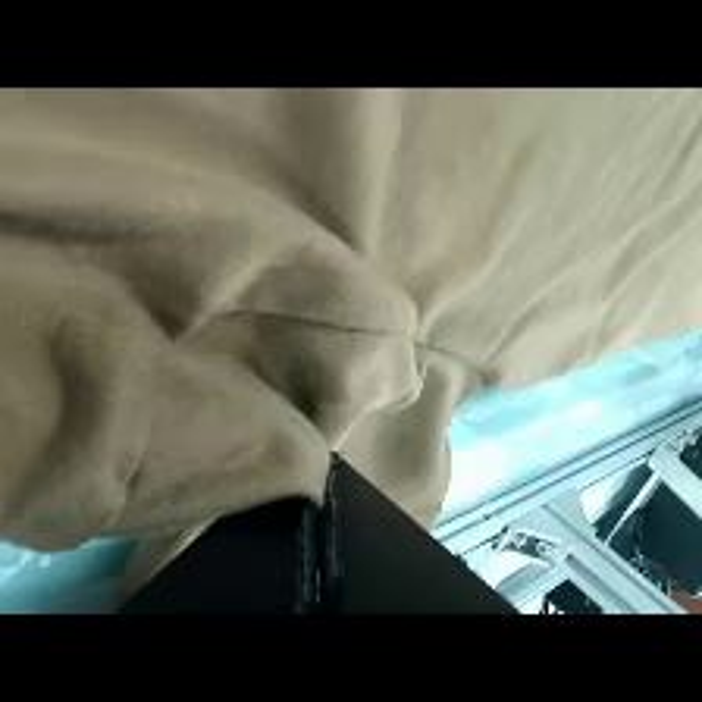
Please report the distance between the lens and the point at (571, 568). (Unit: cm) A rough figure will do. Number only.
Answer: 43
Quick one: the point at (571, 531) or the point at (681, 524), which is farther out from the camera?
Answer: point at (681, 524)
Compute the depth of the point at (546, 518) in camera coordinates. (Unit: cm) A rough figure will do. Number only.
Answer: 42
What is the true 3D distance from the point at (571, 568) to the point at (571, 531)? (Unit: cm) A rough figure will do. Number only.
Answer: 2
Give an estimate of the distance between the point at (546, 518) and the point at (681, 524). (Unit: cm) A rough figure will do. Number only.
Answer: 19
